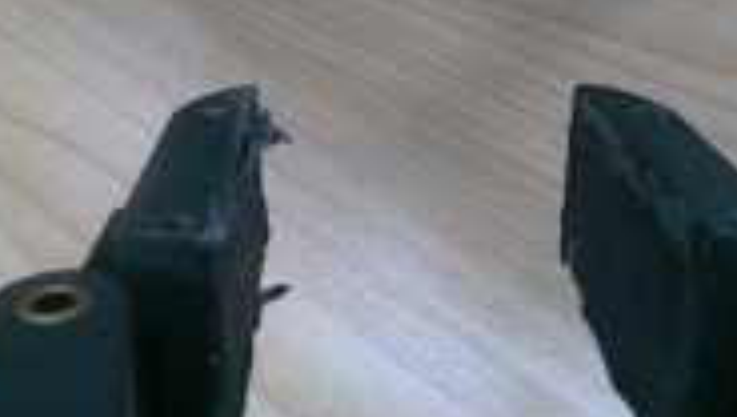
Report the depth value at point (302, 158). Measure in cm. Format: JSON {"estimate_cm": 19}
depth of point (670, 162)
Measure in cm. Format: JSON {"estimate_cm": 8}
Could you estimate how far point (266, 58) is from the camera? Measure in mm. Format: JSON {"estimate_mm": 201}
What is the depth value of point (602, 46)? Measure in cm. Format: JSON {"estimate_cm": 19}
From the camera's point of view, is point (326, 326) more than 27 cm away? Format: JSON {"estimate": false}
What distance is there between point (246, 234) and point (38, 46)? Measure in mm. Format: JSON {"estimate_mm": 151}
